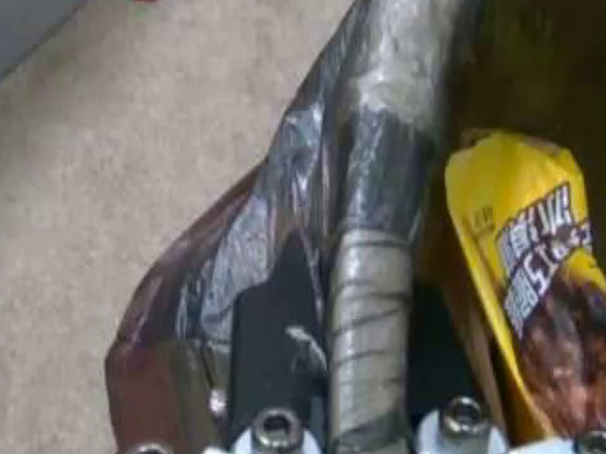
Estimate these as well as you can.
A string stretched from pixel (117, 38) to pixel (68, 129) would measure 10.9 cm.
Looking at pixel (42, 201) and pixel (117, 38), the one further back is pixel (117, 38).
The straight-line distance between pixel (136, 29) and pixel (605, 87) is 51.7 cm.
